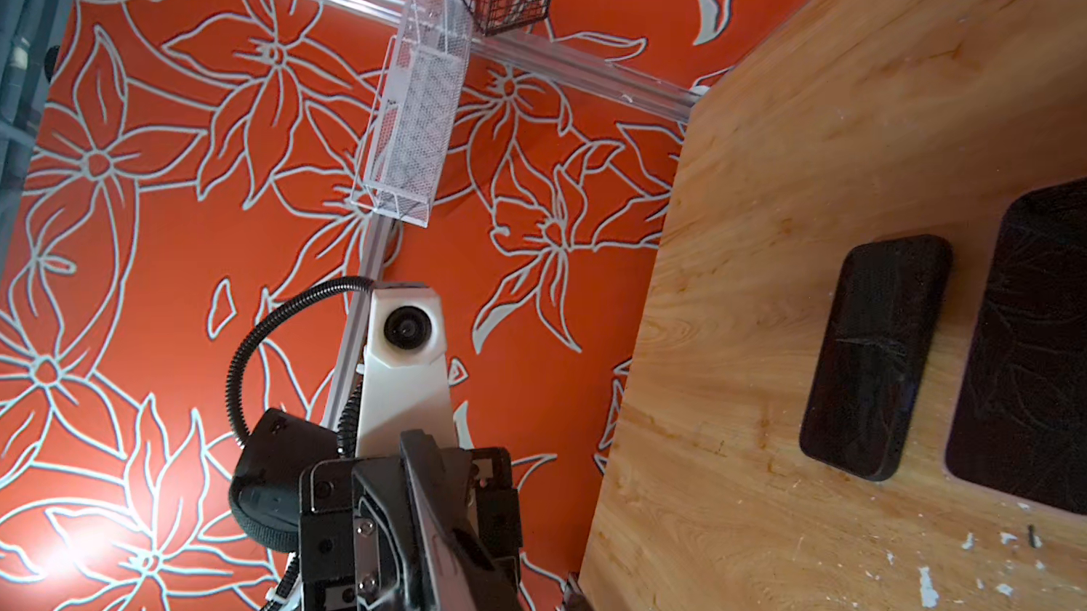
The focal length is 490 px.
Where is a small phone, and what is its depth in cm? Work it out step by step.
Position in the image: (875, 357)
Endpoints: (824, 337), (925, 364)
Span in the image = sqrt((925 - 824)**2 + (364 - 337)**2) = 105 px
Physical span ~ 6.8 cm
Depth = focal length * physical span / span in the image = 490 * 6.8 / 105 = 31.7 cm
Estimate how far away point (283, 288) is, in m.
0.749
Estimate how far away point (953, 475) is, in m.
0.261
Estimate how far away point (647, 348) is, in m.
0.703
